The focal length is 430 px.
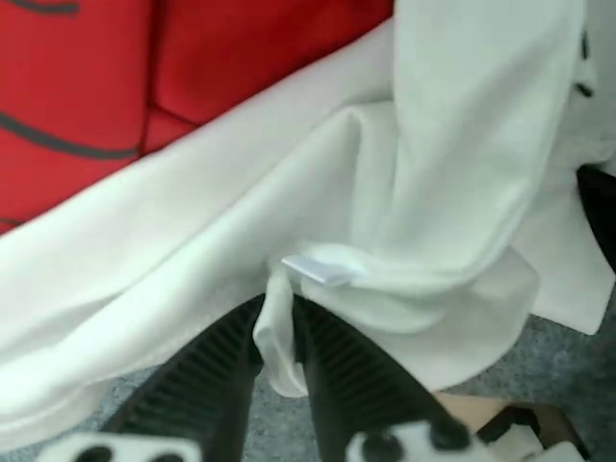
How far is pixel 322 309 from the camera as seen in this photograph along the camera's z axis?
0.403 ft

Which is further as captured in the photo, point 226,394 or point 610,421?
point 610,421

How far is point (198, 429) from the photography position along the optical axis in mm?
81

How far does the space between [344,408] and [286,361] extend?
3.8 centimetres

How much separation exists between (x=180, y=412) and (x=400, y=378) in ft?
0.15

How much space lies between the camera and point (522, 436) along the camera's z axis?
0.21 m

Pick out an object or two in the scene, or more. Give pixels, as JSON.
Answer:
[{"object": "small sewn label", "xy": [318, 269]}]

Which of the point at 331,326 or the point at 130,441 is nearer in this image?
the point at 130,441

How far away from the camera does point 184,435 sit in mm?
79

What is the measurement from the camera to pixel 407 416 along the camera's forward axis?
0.08 meters

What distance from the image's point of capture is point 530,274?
7.05 inches

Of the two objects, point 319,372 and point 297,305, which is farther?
point 297,305

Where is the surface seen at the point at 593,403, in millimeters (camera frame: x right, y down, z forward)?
(139, 83, 209)

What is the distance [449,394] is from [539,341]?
0.05m

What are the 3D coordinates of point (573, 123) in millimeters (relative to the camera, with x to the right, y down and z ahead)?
(103, -42, 168)

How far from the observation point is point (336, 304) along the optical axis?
151mm

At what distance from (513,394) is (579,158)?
4.55 inches

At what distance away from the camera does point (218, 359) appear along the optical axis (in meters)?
0.10
